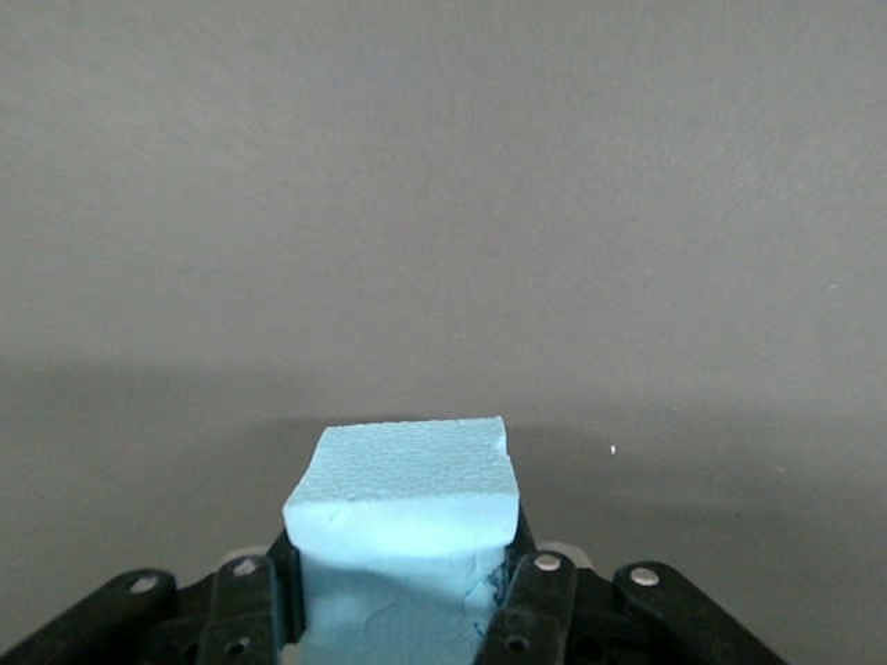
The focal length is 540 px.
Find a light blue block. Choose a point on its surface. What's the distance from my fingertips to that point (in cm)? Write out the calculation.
Where the fingertips would meet: at (414, 541), depth: about 16.4 cm
Light blue block: at (402, 509), depth: about 12.9 cm
Ahead = object depth - fingertip depth = 12.9 - 16.4 = -3.5 cm
Right of the fingertips: about -0.1 cm
Down from the fingertips: about -2.1 cm
Straight-line distance = sqrt(ahead^2 + right^2 + down^2) = sqrt((-3.5)^2 + (-0.1)^2 + (-2.1)^2) = 4.1 cm
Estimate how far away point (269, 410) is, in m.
0.228
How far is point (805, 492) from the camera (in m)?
0.232
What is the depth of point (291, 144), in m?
0.216
